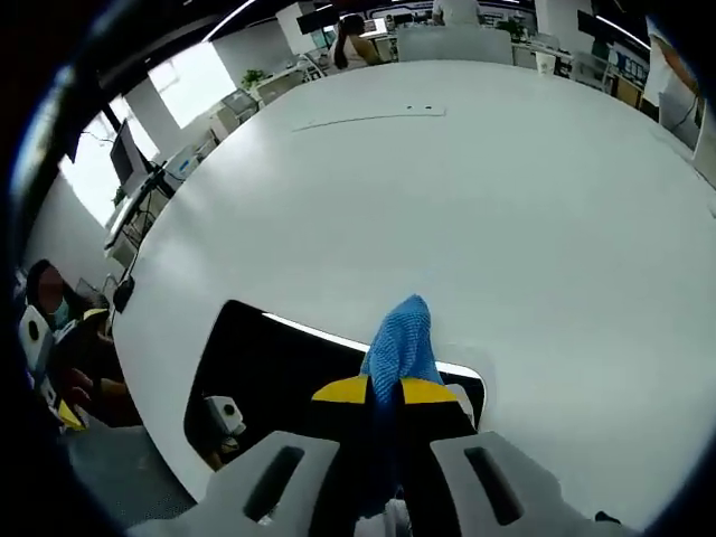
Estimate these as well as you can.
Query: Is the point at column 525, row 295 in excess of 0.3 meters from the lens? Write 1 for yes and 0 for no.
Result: 0
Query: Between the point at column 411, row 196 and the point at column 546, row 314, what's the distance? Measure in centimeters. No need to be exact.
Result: 15 centimeters.
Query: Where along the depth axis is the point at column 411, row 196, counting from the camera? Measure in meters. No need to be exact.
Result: 0.21 meters.
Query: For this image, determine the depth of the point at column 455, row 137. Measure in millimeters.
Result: 254 millimeters.
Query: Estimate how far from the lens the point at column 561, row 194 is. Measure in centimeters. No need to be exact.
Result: 17 centimeters.
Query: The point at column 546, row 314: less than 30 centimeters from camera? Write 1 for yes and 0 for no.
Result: 1
